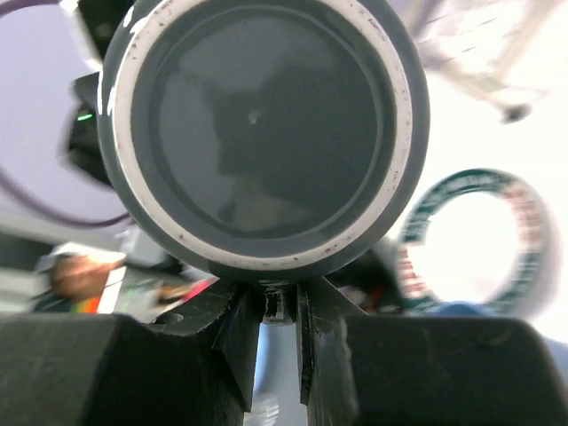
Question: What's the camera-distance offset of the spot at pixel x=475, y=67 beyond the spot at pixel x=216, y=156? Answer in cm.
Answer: 43.6 centimetres

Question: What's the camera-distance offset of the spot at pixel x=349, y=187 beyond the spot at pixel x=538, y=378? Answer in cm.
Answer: 6.0 centimetres

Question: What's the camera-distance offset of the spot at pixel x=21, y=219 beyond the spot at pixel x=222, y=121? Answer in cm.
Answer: 59.2 centimetres

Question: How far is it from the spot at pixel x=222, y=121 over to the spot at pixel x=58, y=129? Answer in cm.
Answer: 61.7 centimetres

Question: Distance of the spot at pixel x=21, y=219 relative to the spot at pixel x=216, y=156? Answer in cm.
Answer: 78.2 centimetres

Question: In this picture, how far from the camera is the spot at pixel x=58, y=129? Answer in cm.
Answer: 57.0 centimetres

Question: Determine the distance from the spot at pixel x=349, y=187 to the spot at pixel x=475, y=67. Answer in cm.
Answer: 55.0 centimetres

